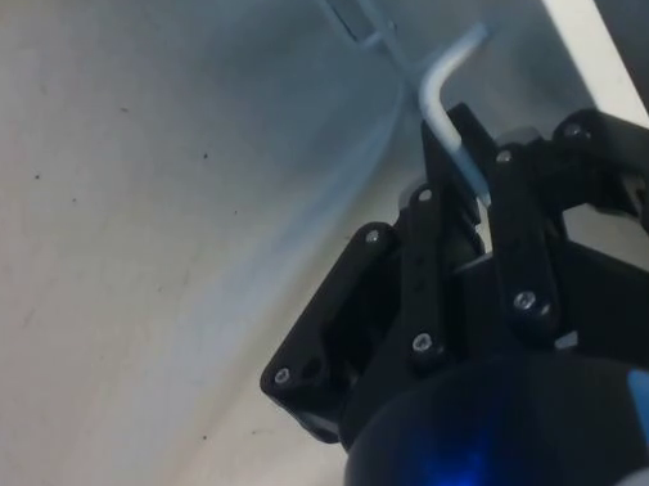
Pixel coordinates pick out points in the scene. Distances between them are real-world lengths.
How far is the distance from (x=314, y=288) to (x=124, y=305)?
13.2 cm

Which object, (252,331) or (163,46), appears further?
(252,331)

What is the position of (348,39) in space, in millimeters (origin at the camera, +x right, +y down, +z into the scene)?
(16, -128, 495)

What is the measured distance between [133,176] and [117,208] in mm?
23

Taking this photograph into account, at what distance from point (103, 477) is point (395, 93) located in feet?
1.116

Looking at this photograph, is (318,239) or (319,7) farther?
(318,239)

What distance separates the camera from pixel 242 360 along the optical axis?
569 mm

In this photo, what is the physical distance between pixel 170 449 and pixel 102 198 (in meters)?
0.197

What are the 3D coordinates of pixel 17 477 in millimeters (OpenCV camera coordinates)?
(-208, 159, 543)

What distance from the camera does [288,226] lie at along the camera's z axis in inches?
21.39

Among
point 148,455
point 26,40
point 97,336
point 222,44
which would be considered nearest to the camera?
point 26,40

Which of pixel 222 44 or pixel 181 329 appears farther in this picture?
pixel 181 329

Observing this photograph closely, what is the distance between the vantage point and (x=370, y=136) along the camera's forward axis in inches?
21.22

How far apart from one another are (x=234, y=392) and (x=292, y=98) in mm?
219

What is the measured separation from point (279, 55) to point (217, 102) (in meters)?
0.049

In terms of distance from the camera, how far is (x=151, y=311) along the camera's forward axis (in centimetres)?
53.2

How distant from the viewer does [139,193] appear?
501 mm

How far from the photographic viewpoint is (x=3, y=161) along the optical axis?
1.533 ft

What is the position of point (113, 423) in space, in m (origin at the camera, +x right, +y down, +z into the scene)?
(-0.146, 0.126, 0.553)

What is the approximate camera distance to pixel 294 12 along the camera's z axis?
49.0cm

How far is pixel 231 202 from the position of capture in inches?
20.60

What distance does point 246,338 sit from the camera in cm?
56.3

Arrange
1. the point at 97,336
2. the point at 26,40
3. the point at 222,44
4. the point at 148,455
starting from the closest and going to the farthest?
1. the point at 26,40
2. the point at 222,44
3. the point at 97,336
4. the point at 148,455
